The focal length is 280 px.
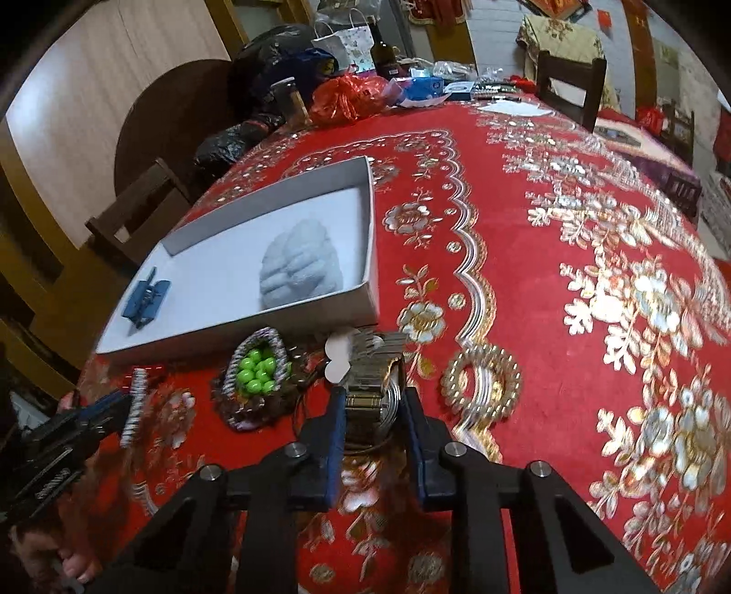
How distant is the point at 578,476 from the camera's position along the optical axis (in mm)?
89

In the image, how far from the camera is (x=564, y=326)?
0.135m

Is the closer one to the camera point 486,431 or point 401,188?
point 486,431

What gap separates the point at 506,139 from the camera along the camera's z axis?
311 millimetres

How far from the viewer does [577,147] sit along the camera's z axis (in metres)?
0.266

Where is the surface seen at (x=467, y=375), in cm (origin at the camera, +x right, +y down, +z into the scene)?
(5.2, 2.6, 13.9)

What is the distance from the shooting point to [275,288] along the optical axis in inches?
6.69

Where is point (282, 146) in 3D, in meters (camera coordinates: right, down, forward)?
(-0.215, -0.446, 0.582)

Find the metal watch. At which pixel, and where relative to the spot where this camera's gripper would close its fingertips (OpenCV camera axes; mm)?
[373, 389], offset (1, -9, -9)

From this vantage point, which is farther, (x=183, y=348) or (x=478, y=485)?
(x=183, y=348)

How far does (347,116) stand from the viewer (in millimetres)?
530

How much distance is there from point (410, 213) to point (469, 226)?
0.058 metres

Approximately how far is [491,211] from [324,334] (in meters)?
0.174

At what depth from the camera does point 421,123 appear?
0.429m

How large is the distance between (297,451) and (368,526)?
66mm

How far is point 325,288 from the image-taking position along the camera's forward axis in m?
0.167

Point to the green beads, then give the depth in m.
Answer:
[258,370], 0.160 m

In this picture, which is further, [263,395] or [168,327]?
[168,327]

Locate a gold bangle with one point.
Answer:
[482,382]

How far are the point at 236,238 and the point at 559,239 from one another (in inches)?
13.38
